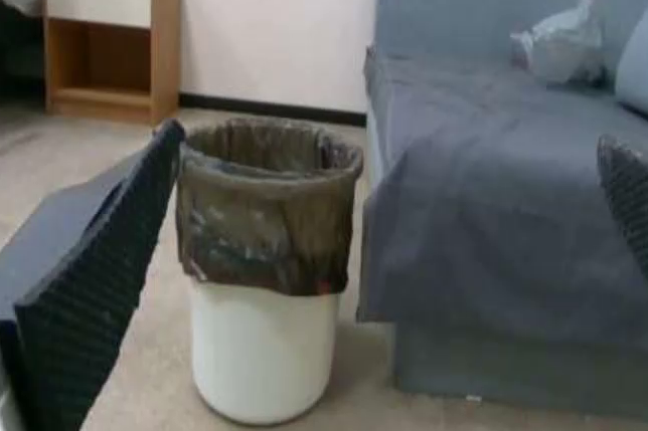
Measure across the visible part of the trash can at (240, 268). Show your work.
Real size ≈ 20.7 cm
Edge pixels: (180, 260), (346, 282)
Size in pixels = √((346 - 180)² + (282 - 260)²) = 167 px
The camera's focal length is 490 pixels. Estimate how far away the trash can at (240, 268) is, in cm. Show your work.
Distance = focal length · real size / size in pixels = 490 · 20.7 / 167 = 60.7 cm
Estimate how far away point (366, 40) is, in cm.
204.4
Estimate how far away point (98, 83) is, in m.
1.935
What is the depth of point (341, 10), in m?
2.009
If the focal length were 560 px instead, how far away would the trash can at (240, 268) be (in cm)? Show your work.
Distance = focal length · real size / size in pixels = 560 · 20.7 / 167 = 69.4 cm
